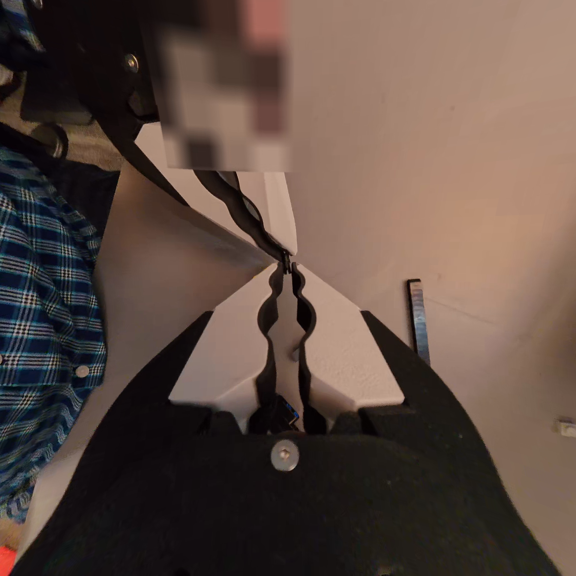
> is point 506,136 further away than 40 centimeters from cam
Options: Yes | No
No
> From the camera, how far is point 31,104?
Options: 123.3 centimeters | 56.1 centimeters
123.3 centimeters
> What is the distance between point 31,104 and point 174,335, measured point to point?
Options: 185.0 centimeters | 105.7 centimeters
185.0 centimeters
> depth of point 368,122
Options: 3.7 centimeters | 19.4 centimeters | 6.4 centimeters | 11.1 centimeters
19.4 centimeters
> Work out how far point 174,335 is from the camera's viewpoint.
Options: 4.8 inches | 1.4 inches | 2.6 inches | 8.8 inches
8.8 inches
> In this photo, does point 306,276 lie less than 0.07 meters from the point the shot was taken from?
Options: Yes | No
No
